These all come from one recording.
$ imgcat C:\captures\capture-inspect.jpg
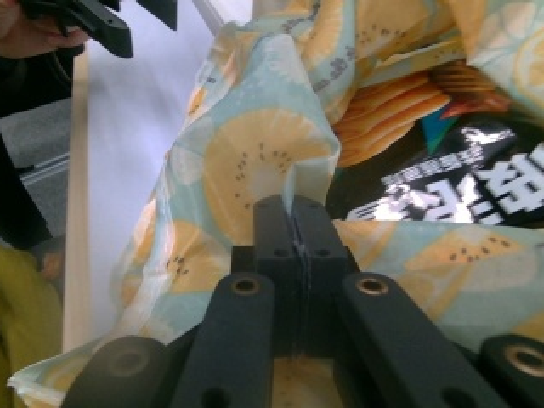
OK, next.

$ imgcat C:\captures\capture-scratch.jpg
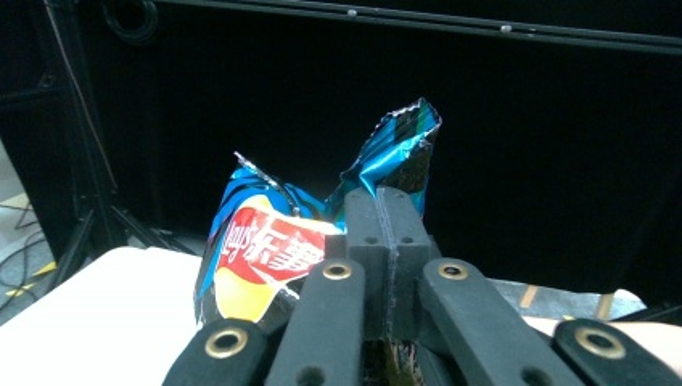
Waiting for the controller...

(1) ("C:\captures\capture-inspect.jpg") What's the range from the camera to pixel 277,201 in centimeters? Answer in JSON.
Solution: {"estimate_cm": 11.7}
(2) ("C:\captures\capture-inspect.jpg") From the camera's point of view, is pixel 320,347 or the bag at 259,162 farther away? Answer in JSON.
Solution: {"estimate": "bag at 259,162"}
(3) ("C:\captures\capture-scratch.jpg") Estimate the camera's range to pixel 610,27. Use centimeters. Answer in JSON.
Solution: {"estimate_cm": 99.1}
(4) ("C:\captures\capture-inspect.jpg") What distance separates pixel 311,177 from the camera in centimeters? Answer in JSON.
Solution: {"estimate_cm": 13.0}
